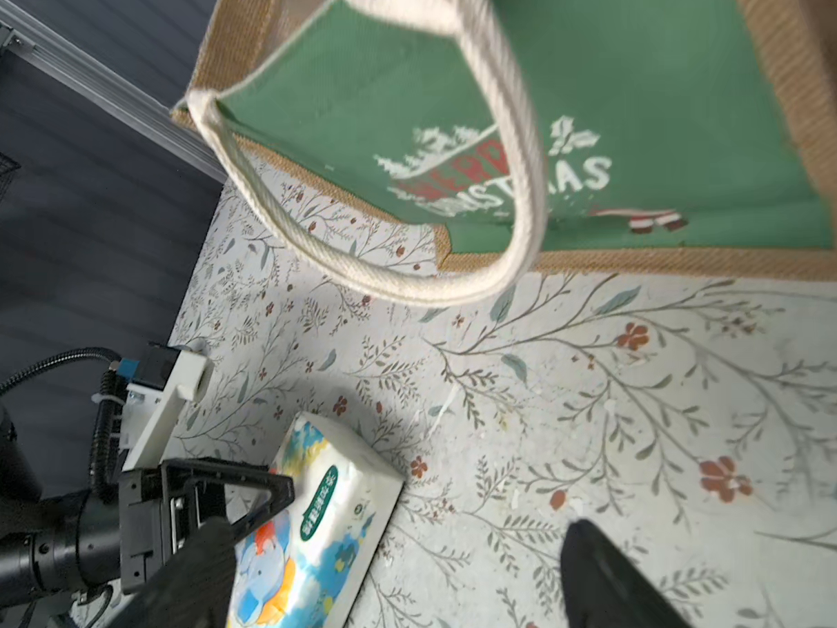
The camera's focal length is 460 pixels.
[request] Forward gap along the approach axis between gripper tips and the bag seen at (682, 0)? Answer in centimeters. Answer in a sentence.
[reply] The approach depth from the fingertips to the bag seen at (682, 0) is about 7.5 centimeters.
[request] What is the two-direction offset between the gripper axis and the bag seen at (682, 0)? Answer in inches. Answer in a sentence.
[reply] The in-plane displacement from the gripper axis to the bag seen at (682, 0) amounts to 2.8 inches right and 3.7 inches up.
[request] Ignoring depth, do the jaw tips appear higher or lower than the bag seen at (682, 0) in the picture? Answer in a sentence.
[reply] In the picture, the jaw tips appear lower than the bag seen at (682, 0).
